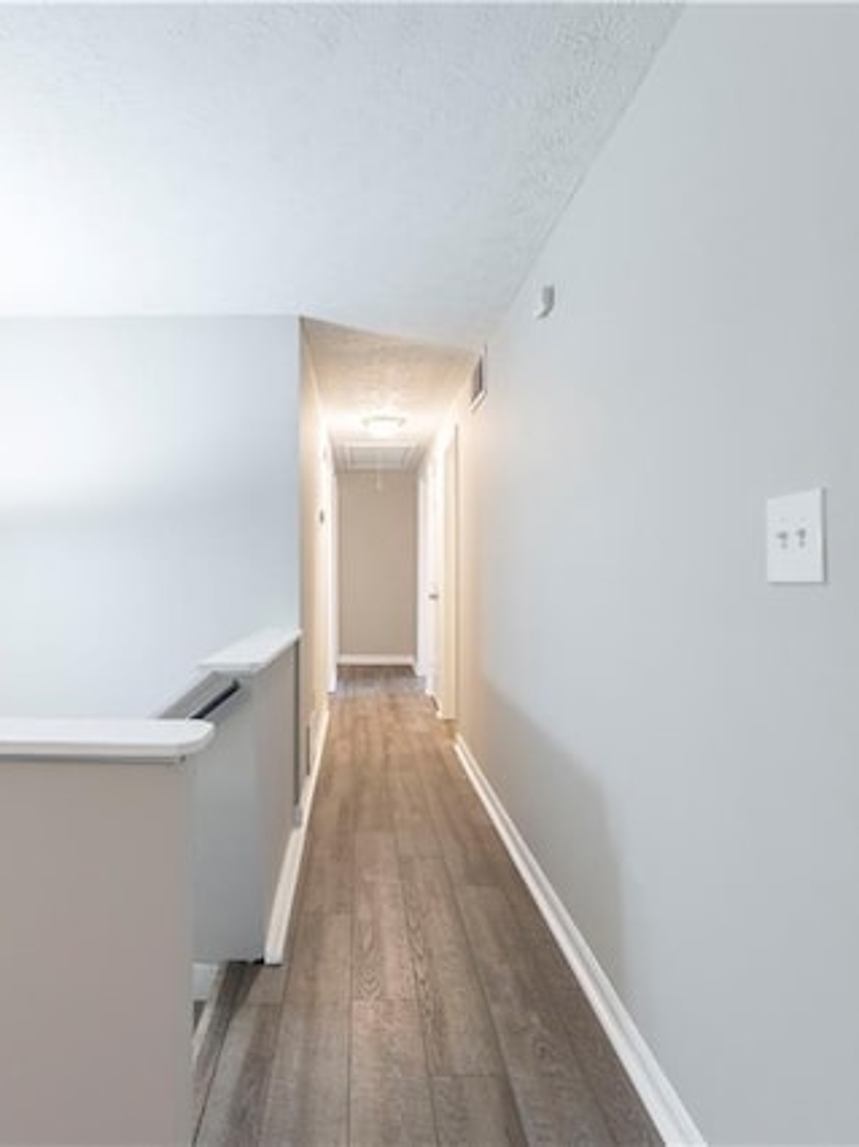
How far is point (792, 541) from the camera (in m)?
1.06
